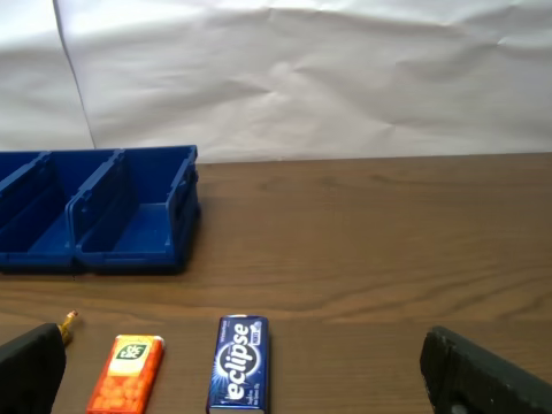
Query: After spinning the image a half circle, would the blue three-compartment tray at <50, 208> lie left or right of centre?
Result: right
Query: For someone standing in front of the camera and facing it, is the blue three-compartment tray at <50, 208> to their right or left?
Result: right
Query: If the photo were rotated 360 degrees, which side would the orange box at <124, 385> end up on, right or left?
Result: left
